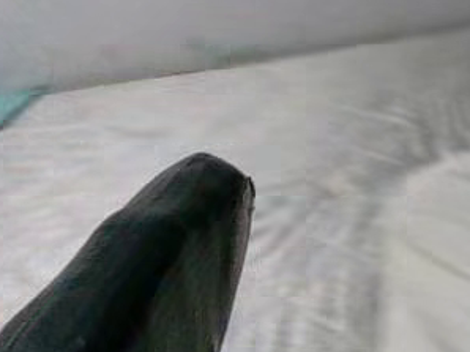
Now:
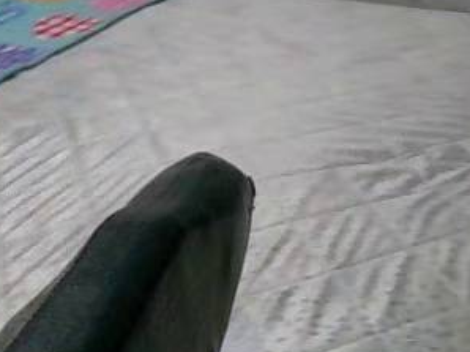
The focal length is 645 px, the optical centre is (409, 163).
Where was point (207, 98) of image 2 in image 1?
[67, 212]
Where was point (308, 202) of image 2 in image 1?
hidden
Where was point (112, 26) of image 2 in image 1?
out of view
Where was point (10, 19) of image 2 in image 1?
out of view
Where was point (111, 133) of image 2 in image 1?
out of view
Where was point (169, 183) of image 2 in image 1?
on the gripper
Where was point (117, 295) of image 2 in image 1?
on the gripper
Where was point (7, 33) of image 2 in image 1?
out of view
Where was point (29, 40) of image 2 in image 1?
out of view
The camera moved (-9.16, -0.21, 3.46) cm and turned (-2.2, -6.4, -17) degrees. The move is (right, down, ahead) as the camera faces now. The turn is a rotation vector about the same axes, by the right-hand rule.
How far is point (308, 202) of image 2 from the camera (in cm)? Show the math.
Same point in image 1: hidden, so can't triangulate
Depth ≈ 77.6 cm
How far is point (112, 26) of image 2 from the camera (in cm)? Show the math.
Same point in image 1: out of view, so can't triangulate
Depth ≈ 125.3 cm
